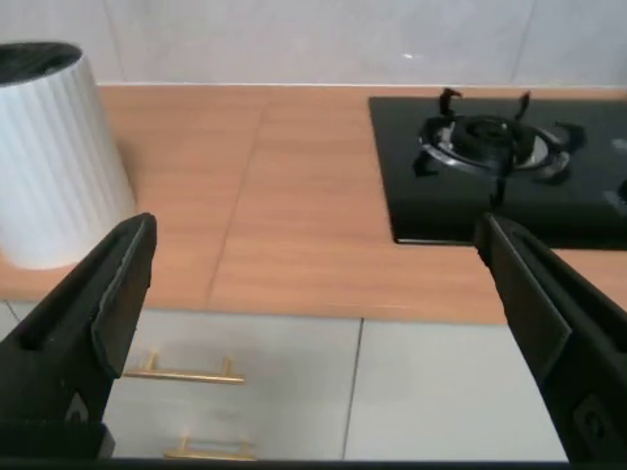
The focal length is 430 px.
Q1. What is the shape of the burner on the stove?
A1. Round

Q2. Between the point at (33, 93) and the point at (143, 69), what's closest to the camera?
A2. The point at (33, 93).

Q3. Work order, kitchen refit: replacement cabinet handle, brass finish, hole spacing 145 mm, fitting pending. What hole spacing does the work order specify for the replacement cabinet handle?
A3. 145 mm

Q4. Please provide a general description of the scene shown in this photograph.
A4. The photograph shows a kitchen counter with a wood-coloured top, on which a ribbed white container stands at the left and a black gas stove is set at the right. Pale cabinet fronts with gold-coloured handles are visible below, and a light tiled wall is behind. Two dark gripper fingers extend into the view from the lower corners.

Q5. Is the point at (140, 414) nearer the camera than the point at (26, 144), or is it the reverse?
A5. The point at (26, 144).

